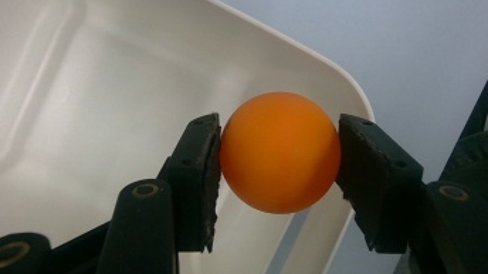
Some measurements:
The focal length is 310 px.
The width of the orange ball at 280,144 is 35 mm.
